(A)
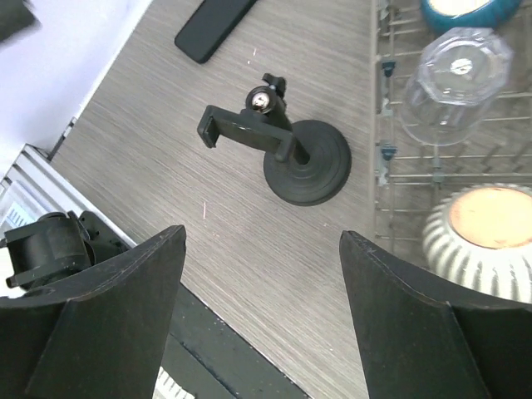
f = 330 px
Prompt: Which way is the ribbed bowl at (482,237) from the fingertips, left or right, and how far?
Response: Roughly 15.4 cm right.

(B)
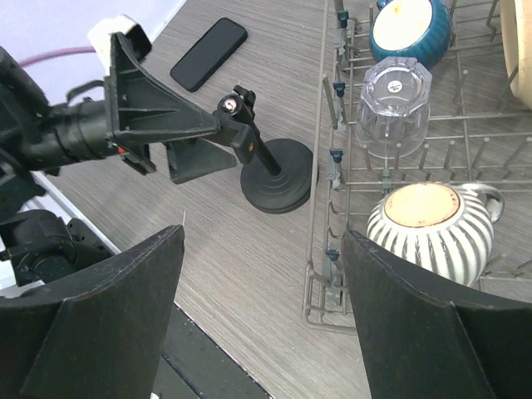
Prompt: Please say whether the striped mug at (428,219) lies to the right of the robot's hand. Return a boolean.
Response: True

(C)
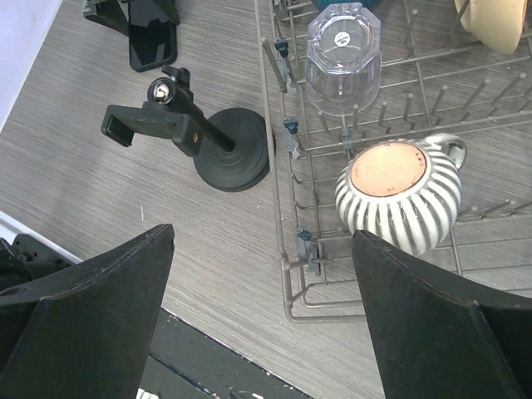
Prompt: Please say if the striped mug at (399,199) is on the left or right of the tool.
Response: The striped mug at (399,199)? right.

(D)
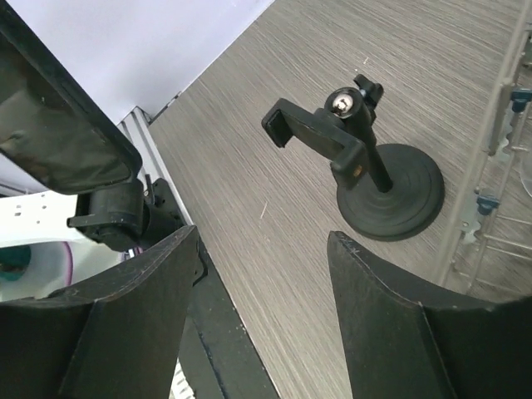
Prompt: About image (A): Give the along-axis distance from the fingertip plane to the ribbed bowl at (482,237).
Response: 4.4 cm more.

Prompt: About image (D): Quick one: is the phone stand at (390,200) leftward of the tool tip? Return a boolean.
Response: False

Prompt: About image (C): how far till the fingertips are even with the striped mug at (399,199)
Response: 7.4 cm in the pointing direction.

